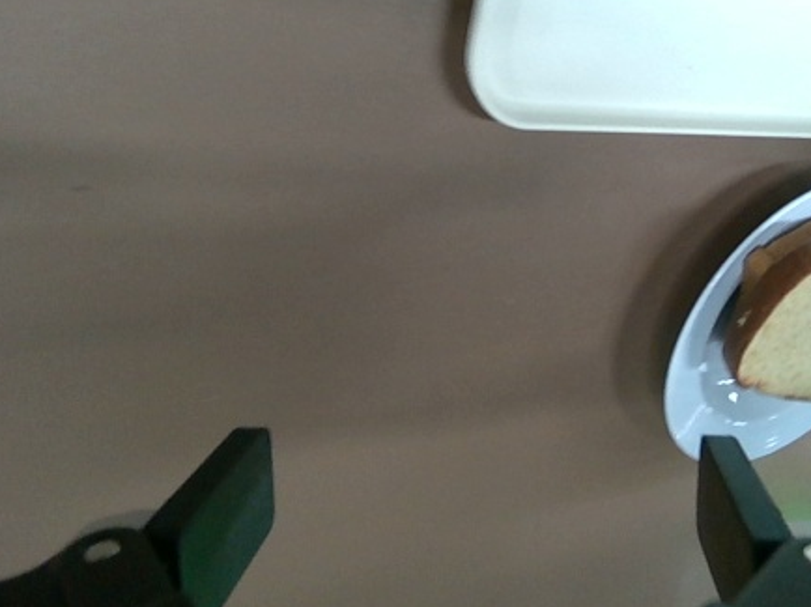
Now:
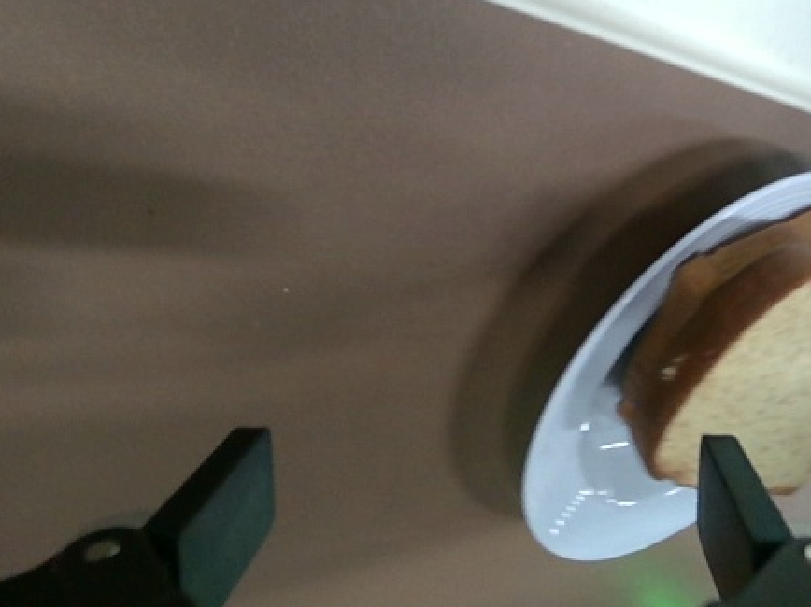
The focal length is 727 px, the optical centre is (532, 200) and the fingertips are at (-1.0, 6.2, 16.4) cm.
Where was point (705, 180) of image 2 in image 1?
[764, 193]
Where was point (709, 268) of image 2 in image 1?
[765, 255]
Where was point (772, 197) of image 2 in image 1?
[807, 202]
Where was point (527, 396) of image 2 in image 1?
[660, 351]
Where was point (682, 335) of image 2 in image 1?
[750, 298]
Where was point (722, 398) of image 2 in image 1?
[779, 336]
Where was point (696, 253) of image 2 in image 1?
[757, 246]
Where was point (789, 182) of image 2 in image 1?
out of view
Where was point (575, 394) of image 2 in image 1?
[691, 345]
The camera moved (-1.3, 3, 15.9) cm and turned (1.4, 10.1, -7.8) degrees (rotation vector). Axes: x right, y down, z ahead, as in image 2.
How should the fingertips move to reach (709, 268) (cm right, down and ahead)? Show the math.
Same point in image 1: (765, 255)
Lens distortion: small
Without the rotation = (765, 255) rotated by (-1.4, -10.1, 7.8) degrees = (620, 292)
Disparity in x = 620 - 709 = -89 px
Pixels from centre = 620 - 532 = 88 px
Depth = (focal length * move right - pixels from centre * move ahead) / disparity = (727 * (-1.3) - 88 * 15.9) / (-89) = (-945.1 - 1399.2) / (-89) = -2344.3 / (-89) = 26.3 cm
Right of the camera = (x - centre x) * depth / focal length = (709 - 532) * 26.3 / 727 = 6.4 cm
Down from the camera = (y - centre y) * depth / focal length = (268 - 200) * 26.3 / 727 = 2.5 cm
Offset = (right, down, depth) - fingertips = (6.4, 2.5, 26.3) - (-1.0, 6.2, 16.4) = (7.4, -3.7, 9.9) cm
Is that point where the fingertips would close? no
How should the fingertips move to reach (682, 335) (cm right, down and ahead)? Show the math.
Same point in image 1: (750, 298)
Lens distortion: small
Without the rotation = (750, 298) rotated by (-1.4, -10.1, 7.8) degrees = (601, 332)
Disparity in x = 601 - 682 = -81 px
Pixels from centre = 601 - 532 = 69 px
Depth = (focal length * move right - pixels from centre * move ahead) / disparity = (727 * (-1.3) - 69 * 15.9) / (-81) = (-945.1 - 1097.1) / (-81) = -2042.2 / (-81) = 25.2 cm
Right of the camera = (x - centre x) * depth / focal length = (682 - 532) * 25.2 / 727 = 5.2 cm
Down from the camera = (y - centre y) * depth / focal length = (335 - 200) * 25.2 / 727 = 4.7 cm
Offset = (right, down, depth) - fingertips = (5.2, 4.7, 25.2) - (-1.0, 6.2, 16.4) = (6.2, -1.5, 8.8) cm
Is that point where the fingertips would close? no
